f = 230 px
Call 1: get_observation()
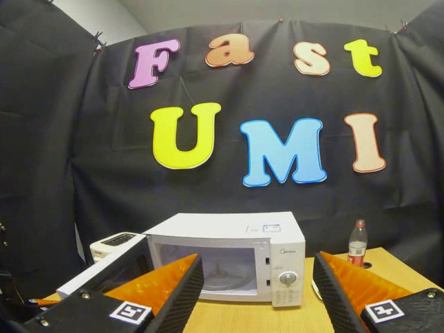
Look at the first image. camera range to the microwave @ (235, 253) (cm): 55.5
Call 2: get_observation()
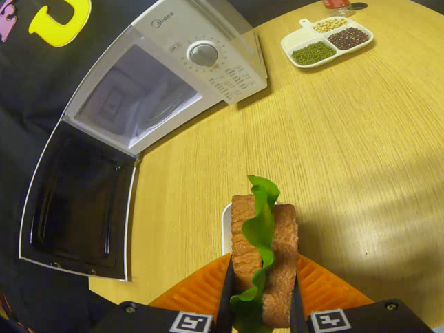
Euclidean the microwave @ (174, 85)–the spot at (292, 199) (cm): 32.2
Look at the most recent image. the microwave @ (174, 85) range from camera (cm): 39.4
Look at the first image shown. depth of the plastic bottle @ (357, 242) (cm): 58.4
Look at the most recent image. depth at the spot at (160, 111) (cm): 46.2
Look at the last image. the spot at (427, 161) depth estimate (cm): 14.8
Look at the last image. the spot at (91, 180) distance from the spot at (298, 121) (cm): 43.5
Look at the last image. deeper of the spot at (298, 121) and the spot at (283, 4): spot at (283, 4)
